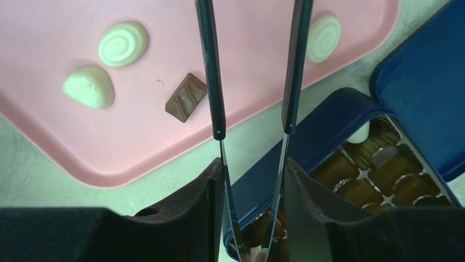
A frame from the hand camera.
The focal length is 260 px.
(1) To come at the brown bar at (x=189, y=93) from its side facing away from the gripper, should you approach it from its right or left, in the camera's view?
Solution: left
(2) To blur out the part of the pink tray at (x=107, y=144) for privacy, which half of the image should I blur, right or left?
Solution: left
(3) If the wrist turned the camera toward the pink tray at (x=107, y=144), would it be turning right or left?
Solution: left
